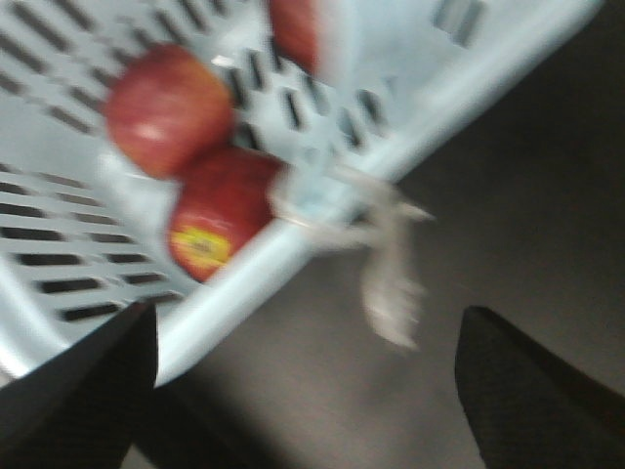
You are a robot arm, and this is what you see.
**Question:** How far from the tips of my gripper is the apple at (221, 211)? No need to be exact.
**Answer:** 0.15 m

